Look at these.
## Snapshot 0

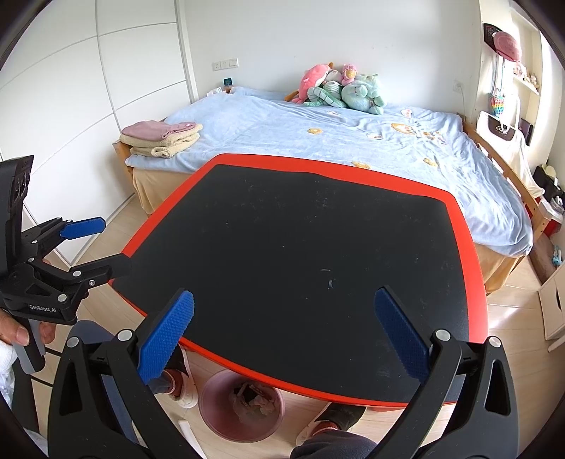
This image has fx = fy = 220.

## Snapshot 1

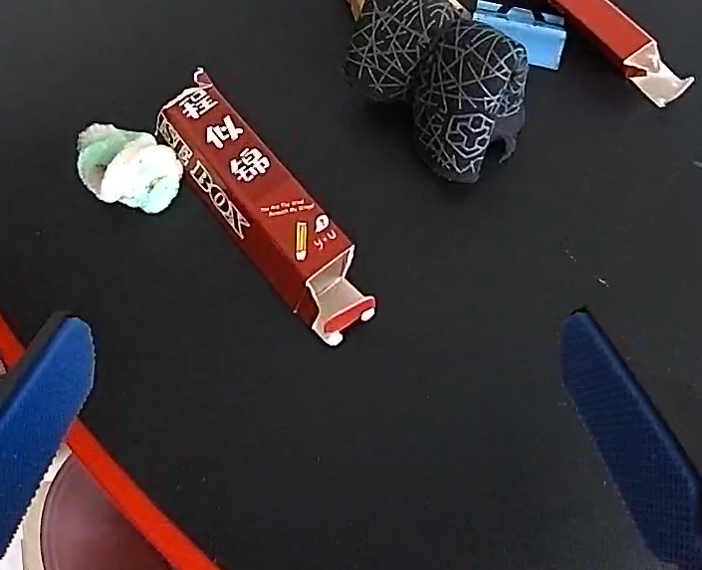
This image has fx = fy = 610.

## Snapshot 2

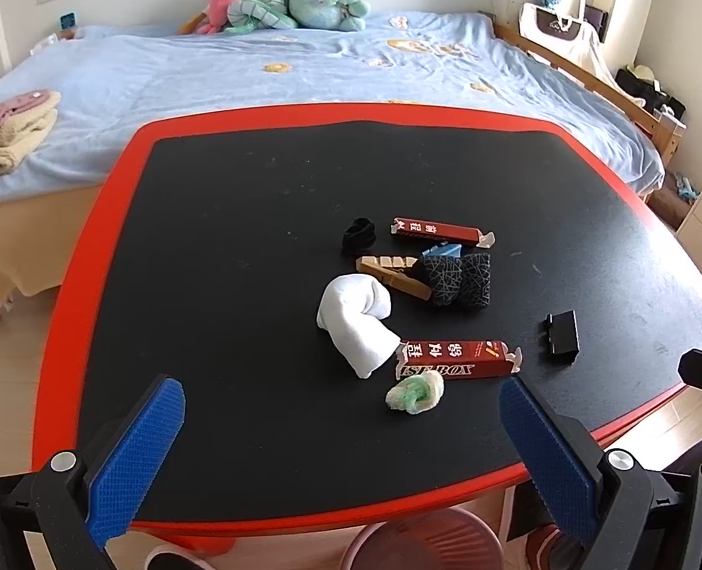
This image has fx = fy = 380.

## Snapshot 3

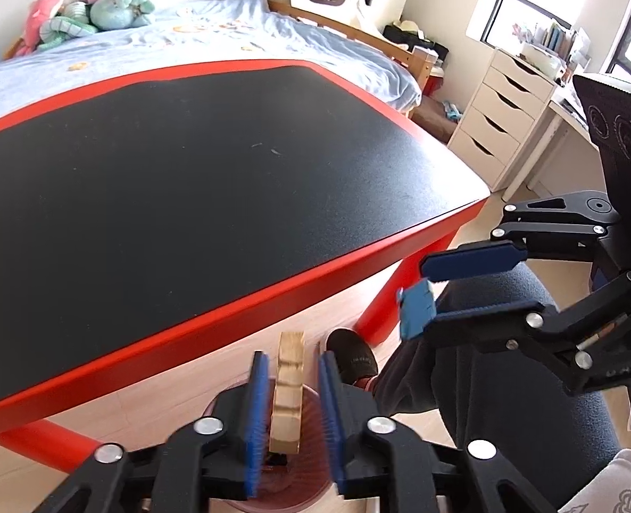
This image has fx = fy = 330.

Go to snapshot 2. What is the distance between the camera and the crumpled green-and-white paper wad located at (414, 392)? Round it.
9 inches
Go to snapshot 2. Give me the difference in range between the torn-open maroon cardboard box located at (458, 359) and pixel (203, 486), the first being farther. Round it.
2 inches
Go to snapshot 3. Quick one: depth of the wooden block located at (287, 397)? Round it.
5 inches
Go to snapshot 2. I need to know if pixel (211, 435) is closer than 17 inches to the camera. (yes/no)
yes
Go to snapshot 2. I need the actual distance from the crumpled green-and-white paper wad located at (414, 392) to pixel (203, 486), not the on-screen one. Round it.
5 inches
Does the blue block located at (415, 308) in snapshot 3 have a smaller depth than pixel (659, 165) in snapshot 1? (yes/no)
yes
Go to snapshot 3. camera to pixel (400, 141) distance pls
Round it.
18 inches
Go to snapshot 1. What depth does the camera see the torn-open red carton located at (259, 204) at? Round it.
6 inches
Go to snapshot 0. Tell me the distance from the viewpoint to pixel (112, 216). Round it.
49 inches
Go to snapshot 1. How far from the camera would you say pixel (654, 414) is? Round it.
3 inches
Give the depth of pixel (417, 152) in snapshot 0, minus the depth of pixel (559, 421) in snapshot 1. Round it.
24 inches
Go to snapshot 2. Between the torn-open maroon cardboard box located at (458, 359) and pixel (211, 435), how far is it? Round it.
7 inches
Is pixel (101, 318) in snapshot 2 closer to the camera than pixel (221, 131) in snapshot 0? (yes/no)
yes
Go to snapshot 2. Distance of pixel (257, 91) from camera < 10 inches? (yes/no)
no
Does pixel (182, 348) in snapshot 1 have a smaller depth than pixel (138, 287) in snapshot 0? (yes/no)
yes
